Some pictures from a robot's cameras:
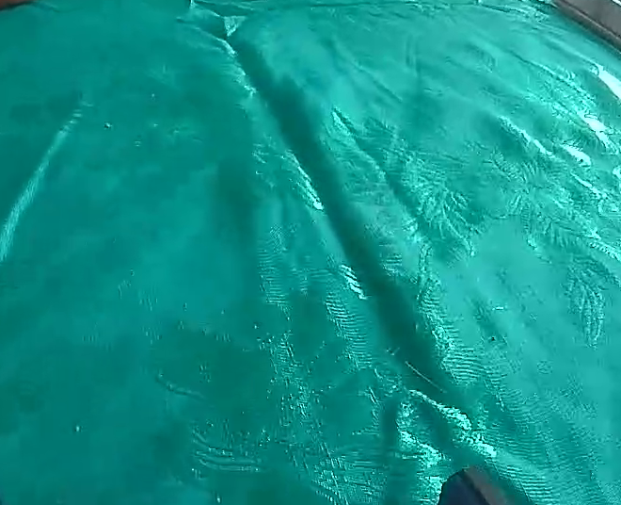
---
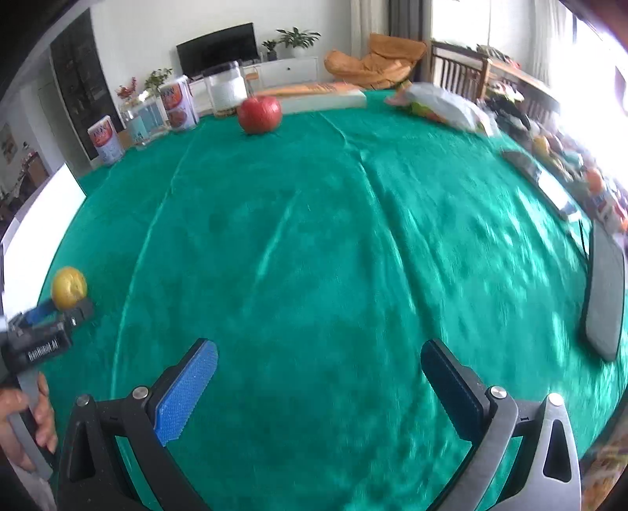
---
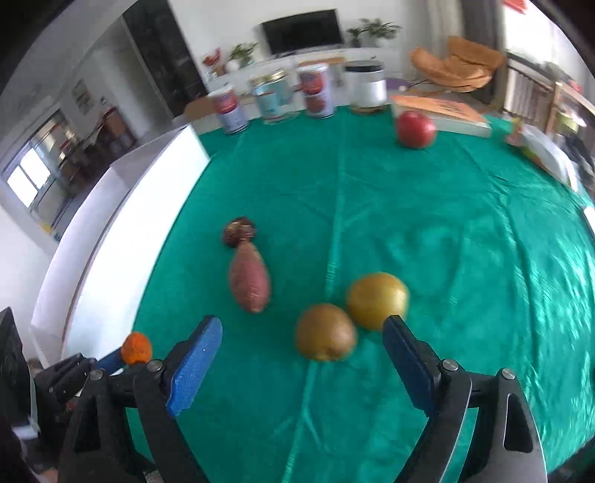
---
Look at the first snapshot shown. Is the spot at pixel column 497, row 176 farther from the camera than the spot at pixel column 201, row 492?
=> Yes
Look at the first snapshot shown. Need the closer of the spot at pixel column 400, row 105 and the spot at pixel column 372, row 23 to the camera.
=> spot at pixel column 400, row 105
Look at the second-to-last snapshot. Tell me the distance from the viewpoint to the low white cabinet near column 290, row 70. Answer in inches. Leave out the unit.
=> 73.2
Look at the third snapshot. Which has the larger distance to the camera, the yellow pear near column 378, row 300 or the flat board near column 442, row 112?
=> flat board
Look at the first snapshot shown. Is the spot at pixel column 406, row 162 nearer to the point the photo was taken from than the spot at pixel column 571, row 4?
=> Yes
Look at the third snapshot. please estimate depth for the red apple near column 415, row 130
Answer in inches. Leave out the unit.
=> 10.4
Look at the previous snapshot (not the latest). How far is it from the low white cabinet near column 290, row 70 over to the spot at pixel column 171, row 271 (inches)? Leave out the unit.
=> 105.1
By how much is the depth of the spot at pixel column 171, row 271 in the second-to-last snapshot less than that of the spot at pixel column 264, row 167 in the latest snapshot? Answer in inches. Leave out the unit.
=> 6.7
